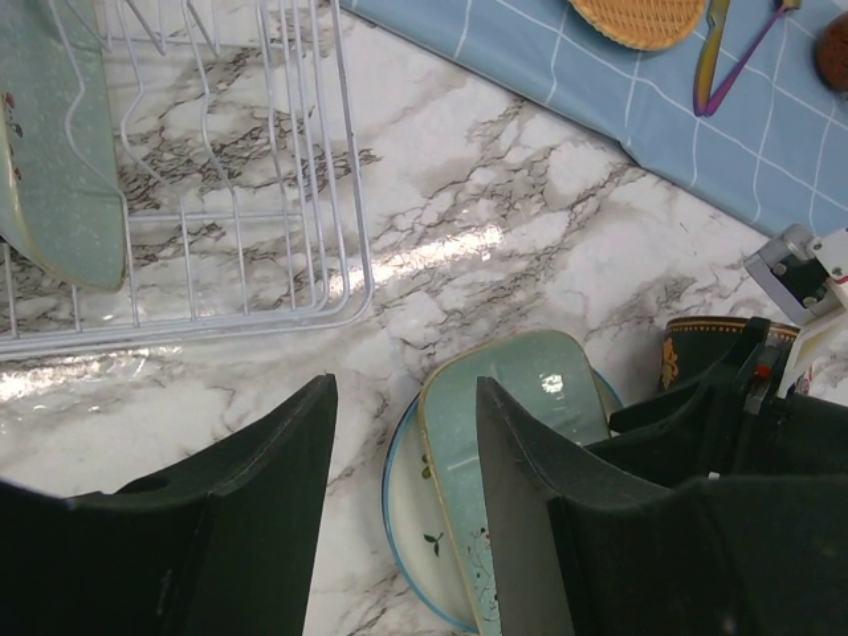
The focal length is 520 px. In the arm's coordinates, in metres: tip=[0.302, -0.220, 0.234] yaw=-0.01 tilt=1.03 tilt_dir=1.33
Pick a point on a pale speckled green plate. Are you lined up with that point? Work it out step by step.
Pale speckled green plate: at (543, 367)
Going straight down, the gripper lands at: (306, 385)
Error right in the picture ≈ 0.162 m
Error up in the picture ≈ 0.013 m
Picture right, in the arm's axes = (cos(yaw), sin(yaw)) = (cos(-0.01), sin(-0.01)) = (1.000, -0.010)
Picture up, in the arm's axes = (-sin(yaw), cos(yaw)) = (0.010, 1.000)
Move = error right × picture right + error up × picture up = 0.162 × (1.000, -0.010) + 0.013 × (0.010, 1.000) = (0.162, 0.011) m
New position = tip + move = (0.302, -0.220) + (0.162, 0.011) = (0.464, -0.209) m
Distance to move = √(0.162² + 0.011²) = 0.162 m
Lined up (within 0.02 m)? 0.162 ≥ 0.02, so no
